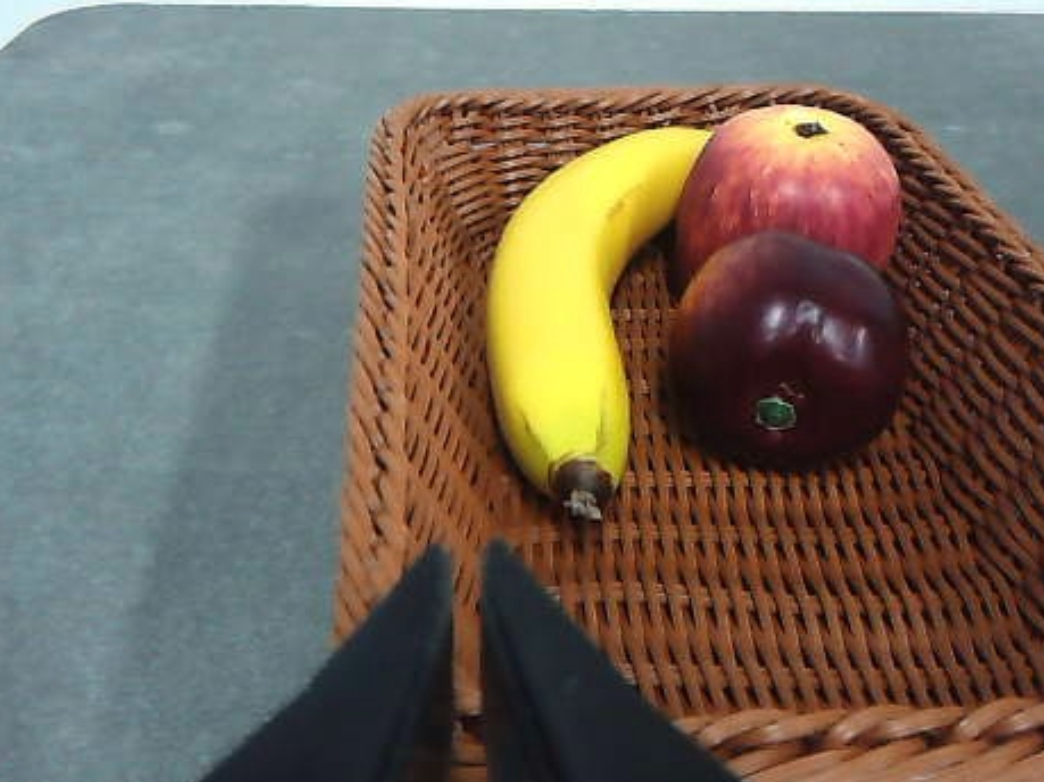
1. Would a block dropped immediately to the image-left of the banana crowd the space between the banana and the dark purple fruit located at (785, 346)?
no
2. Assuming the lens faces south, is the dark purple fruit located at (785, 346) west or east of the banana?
west
